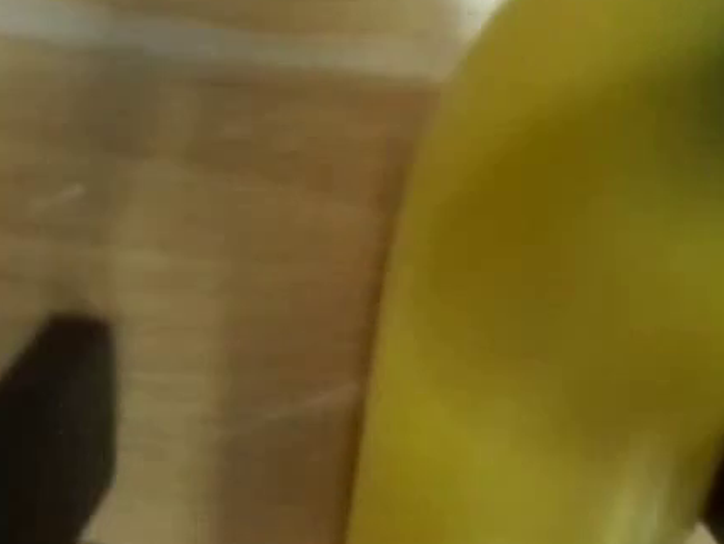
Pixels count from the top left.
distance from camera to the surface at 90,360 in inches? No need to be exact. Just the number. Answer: 5
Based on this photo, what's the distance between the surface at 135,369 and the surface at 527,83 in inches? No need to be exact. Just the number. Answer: 2
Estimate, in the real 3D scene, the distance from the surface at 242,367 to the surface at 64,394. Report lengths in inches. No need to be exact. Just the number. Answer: 1
